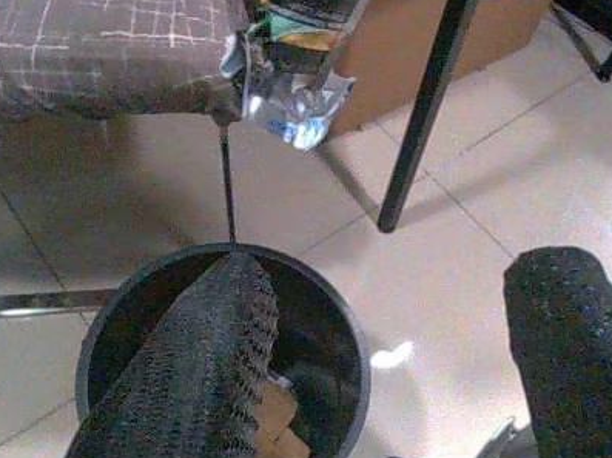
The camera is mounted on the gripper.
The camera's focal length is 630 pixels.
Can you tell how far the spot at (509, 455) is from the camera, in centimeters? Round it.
42 centimeters
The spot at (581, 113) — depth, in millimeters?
1042 millimeters
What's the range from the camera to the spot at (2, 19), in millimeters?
469 millimeters
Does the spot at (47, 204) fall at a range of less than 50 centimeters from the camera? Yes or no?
No
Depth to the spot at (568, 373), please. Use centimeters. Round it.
8 centimeters
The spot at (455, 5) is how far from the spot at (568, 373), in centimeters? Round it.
59 centimeters
